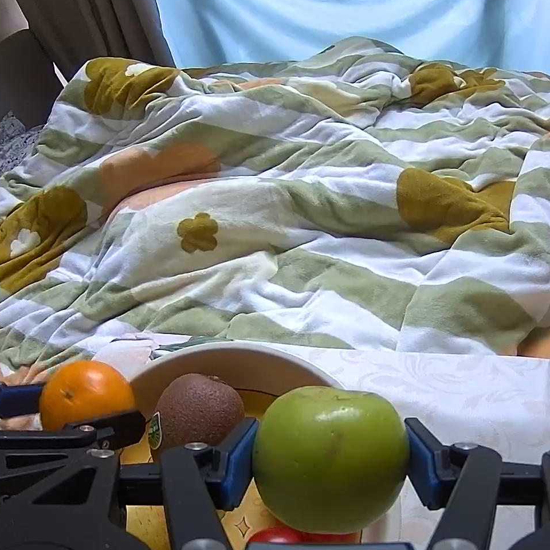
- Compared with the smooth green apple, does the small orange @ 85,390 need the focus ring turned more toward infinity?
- yes
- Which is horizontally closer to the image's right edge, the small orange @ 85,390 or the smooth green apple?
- the smooth green apple
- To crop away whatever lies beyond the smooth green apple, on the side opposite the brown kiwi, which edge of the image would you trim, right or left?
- right
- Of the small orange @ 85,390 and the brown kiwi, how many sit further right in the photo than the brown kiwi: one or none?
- none
